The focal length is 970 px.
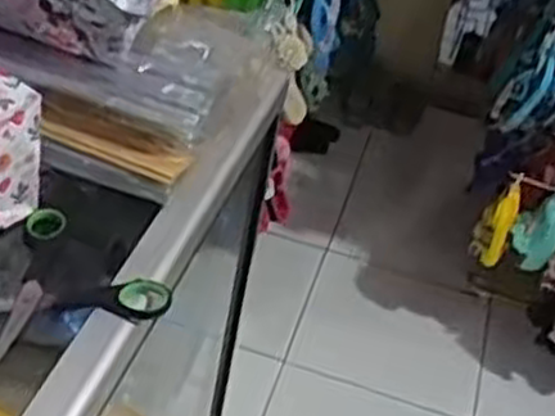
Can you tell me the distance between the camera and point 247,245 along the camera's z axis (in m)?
1.018

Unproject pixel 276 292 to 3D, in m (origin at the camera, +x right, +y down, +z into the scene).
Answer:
(-0.002, 0.184, 2.128)

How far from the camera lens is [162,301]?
0.622 m

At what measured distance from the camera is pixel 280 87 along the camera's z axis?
2.858ft

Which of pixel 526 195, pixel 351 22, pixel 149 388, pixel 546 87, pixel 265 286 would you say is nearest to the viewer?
pixel 149 388

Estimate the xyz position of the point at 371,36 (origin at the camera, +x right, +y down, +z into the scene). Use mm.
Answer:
(249, -454, 2602)

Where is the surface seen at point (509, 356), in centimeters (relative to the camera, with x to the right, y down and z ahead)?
(45.8, 29.4, 196.6)

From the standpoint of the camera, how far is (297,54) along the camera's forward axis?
200.0cm

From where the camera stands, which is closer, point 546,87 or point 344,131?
point 546,87

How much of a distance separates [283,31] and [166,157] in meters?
1.251

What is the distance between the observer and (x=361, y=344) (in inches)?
81.37

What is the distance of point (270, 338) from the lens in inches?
79.42

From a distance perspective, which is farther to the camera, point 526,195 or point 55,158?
point 526,195

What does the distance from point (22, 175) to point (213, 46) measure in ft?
0.677

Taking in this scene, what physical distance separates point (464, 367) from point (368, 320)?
23.0 centimetres

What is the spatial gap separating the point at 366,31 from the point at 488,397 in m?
1.053

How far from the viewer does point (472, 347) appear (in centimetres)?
208.7

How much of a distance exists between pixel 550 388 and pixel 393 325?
1.125 ft

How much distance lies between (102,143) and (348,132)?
1931 millimetres

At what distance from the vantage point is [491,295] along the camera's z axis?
222.7cm

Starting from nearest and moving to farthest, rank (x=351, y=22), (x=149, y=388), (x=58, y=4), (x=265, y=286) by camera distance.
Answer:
1. (x=58, y=4)
2. (x=149, y=388)
3. (x=265, y=286)
4. (x=351, y=22)

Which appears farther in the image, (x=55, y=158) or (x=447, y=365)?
(x=447, y=365)

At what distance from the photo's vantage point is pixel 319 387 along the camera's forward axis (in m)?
1.958
